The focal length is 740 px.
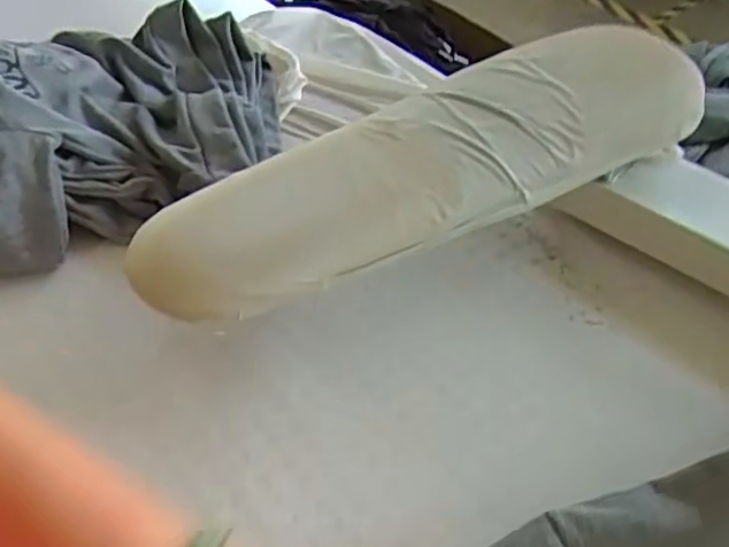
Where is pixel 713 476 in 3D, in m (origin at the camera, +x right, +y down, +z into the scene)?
(0.244, 0.142, 0.517)

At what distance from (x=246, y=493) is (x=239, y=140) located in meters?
0.371

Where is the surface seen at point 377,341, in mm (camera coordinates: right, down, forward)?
(12, 60, 653)

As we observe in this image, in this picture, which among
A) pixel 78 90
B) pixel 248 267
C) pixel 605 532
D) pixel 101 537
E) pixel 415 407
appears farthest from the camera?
pixel 78 90

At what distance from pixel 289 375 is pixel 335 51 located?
617 mm

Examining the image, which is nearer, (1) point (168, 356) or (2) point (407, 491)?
(2) point (407, 491)

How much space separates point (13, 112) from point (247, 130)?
224mm

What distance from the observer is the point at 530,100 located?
0.709 m

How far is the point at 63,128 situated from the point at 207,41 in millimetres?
279

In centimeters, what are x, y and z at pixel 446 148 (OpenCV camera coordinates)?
(7.1, -10.8, 64.0)

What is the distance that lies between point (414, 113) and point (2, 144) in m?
0.379

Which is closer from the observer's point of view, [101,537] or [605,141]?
[101,537]

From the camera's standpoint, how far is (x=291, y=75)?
95.4 centimetres

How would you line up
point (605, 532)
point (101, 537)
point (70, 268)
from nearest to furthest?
point (101, 537) → point (605, 532) → point (70, 268)

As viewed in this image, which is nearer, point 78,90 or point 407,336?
point 407,336

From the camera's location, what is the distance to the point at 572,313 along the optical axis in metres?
0.732

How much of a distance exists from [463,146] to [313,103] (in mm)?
367

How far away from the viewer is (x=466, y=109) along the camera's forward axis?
69.1 cm

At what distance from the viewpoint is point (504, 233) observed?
786mm

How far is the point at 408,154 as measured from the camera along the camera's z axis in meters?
0.634

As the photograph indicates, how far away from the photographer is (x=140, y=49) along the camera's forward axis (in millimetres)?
884

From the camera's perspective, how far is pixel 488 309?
2.283 feet

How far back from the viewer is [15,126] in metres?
0.685
